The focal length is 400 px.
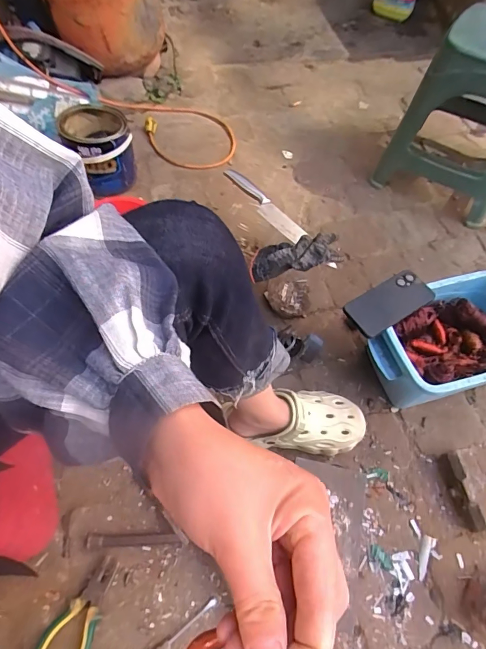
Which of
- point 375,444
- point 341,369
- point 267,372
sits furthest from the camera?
point 341,369

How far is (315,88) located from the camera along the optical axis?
1280 millimetres

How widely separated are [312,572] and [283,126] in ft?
4.066

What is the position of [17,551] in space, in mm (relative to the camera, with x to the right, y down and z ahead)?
(-303, 305, 533)

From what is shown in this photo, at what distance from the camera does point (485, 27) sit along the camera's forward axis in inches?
33.03

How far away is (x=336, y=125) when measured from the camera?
1.179 metres

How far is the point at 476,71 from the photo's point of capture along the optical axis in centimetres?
75.2

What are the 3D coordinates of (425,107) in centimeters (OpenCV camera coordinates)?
(41.6, -49.2, 93.3)

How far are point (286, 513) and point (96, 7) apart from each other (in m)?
1.329

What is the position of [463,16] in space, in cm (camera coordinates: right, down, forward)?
(46.2, -64.5, 86.4)

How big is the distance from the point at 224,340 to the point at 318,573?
0.256 metres

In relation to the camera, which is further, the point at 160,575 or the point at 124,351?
the point at 160,575

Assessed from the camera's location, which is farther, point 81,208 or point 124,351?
point 81,208

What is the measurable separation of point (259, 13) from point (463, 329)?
1.398 metres

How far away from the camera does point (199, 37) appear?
1.449 metres

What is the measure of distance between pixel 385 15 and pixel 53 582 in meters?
1.782

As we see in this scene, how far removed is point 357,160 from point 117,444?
1.065 meters

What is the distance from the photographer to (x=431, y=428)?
74.8 centimetres

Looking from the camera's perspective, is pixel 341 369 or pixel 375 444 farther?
pixel 341 369

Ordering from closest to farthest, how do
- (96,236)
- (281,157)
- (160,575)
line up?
(96,236)
(160,575)
(281,157)

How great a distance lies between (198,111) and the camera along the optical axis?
1.233 metres

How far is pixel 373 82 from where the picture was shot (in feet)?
4.208

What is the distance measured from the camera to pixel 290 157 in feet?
3.650
